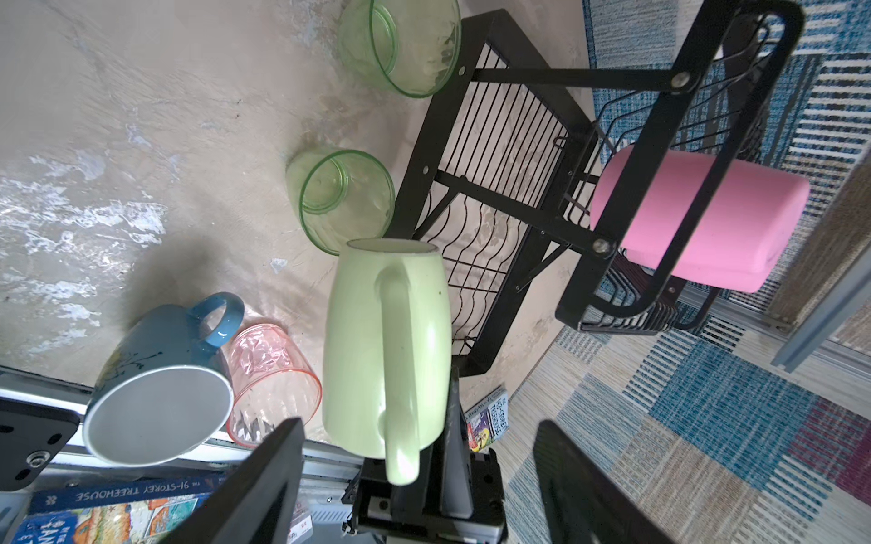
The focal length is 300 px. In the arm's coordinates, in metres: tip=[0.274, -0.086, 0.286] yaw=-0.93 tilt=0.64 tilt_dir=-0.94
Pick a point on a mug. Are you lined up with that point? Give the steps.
Mug: pixel (386, 339)
Going straight down, the gripper lands at: (249, 211)
Error right in the picture ≈ 0.015 m
Error up in the picture ≈ -0.002 m
Picture right, in the arm's axes = (cos(yaw), sin(yaw)) = (cos(-0.93), sin(-0.93)) = (0.598, -0.802)
Picture up, in the arm's axes = (-sin(yaw), cos(yaw)) = (0.802, 0.598)
Move = error right · picture right + error up · picture up = 0.015 · (0.598, -0.802) + (-0.002) · (0.802, 0.598) = (0.007, -0.013) m
New position = tip + move = (0.274, -0.086) + (0.007, -0.013) = (0.281, -0.099) m
Distance to move = √(0.007² + (-0.013)²) = 0.015 m
Lined up (within 0.02 m)? 0.015 < 0.02, so yes
